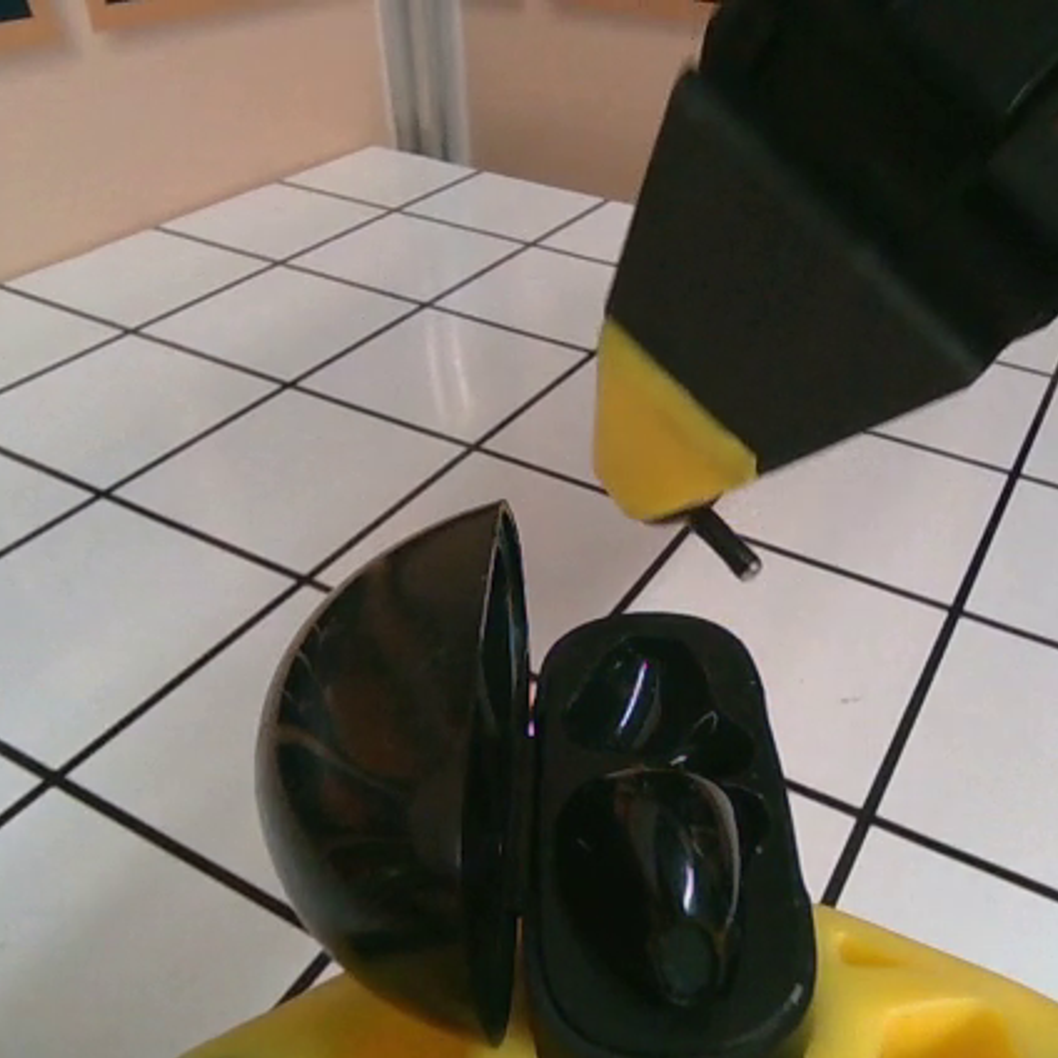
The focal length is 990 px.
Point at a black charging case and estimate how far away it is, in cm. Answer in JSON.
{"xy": [597, 837], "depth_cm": 6.7}
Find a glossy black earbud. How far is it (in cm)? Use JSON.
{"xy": [647, 837], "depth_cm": 6.3}
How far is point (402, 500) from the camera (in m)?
0.374
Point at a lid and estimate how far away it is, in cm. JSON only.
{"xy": [390, 749], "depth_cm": 6.2}
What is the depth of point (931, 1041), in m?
0.068
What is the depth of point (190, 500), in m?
0.370
